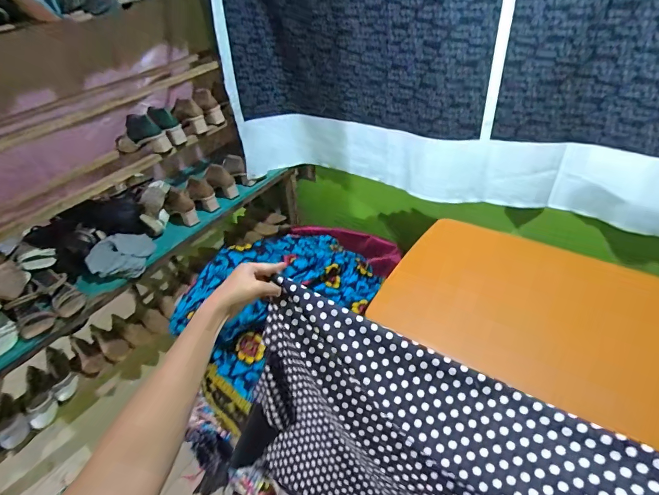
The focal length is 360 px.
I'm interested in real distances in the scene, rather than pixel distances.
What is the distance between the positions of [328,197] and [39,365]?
1.365 m

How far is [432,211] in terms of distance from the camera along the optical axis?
5.407 feet

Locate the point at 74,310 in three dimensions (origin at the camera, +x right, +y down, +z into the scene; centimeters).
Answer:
(-76.8, 19.0, 109.8)

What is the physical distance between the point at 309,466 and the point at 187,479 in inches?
31.23

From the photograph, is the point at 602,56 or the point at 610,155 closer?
the point at 602,56

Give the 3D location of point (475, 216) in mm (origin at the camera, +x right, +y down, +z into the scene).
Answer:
(563, -119, 1403)

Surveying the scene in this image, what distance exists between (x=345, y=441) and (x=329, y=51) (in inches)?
50.31

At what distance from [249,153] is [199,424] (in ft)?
3.453

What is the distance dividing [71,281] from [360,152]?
112.2 cm

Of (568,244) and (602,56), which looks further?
(568,244)

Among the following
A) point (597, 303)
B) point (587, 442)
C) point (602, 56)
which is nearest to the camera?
point (587, 442)

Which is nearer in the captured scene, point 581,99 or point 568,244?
point 581,99

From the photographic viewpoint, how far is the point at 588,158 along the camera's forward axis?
44.23 inches

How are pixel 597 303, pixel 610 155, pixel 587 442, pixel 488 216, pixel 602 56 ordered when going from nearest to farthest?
pixel 587 442 < pixel 597 303 < pixel 602 56 < pixel 610 155 < pixel 488 216

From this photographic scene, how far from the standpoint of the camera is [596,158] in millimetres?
1114

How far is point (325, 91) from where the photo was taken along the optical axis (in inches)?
56.39

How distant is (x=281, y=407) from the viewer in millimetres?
697

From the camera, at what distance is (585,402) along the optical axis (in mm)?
662

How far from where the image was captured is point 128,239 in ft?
4.139

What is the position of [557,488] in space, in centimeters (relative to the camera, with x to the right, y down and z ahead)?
(26.4, 27.9, 42.2)

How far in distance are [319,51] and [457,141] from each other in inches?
24.57

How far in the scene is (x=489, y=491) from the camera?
1.445ft

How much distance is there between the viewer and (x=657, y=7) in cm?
84.1
